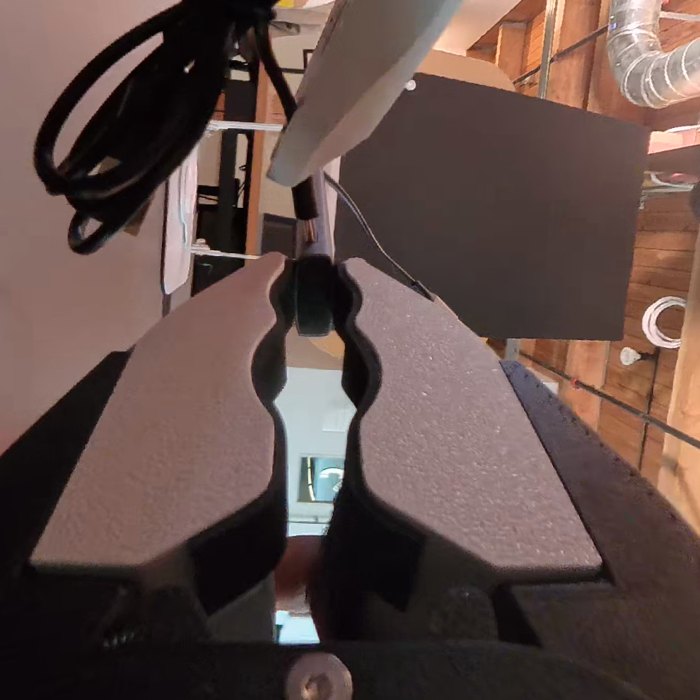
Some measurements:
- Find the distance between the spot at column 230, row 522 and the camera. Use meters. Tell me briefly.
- Approximately 0.070 metres.
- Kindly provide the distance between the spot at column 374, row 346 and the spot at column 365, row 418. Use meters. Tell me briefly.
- The distance is about 0.018 metres.
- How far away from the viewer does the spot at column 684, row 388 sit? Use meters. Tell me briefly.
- It's about 3.361 metres away.
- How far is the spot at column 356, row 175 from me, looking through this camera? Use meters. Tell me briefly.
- Maybe 0.584 metres.
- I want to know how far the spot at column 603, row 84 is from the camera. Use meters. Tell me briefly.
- It's roughly 4.189 metres from the lens.
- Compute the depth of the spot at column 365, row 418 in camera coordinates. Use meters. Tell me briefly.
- Around 0.084 metres.
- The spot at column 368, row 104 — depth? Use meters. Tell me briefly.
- It's roughly 0.101 metres from the lens.
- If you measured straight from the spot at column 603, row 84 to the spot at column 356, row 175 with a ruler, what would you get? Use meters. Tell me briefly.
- About 4.444 metres, straight-line.
